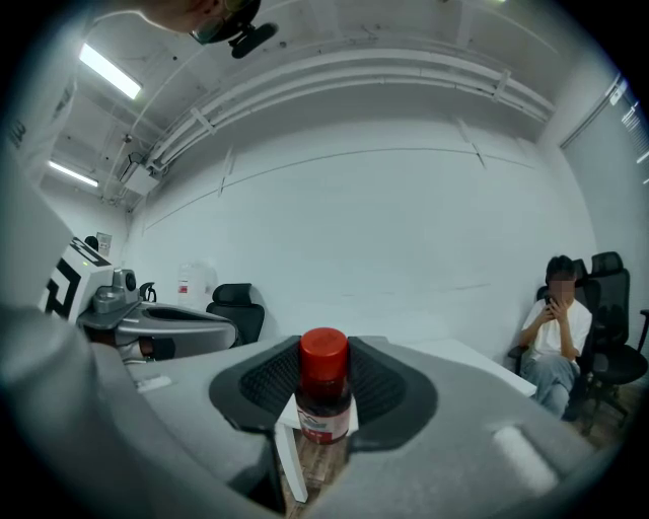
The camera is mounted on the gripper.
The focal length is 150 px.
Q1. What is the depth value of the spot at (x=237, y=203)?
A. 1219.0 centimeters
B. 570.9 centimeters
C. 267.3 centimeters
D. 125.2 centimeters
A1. D

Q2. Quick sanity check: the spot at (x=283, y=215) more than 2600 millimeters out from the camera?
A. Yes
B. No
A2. B

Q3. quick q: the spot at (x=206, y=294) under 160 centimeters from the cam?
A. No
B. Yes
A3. B

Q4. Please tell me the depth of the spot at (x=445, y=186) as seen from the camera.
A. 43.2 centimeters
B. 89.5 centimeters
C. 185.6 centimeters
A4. B

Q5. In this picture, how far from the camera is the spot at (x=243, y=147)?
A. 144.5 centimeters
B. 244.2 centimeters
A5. A

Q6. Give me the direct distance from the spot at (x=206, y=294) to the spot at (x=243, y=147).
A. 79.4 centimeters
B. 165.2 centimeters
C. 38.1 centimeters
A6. B

